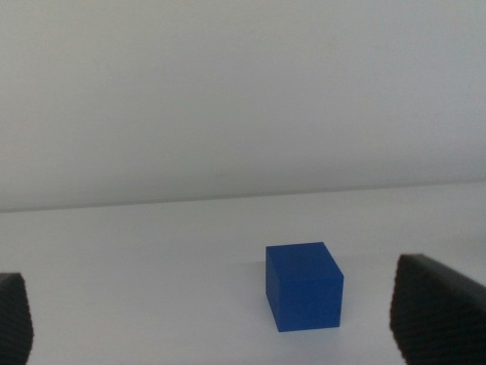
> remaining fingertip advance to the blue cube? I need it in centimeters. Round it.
20cm
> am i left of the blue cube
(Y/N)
Y
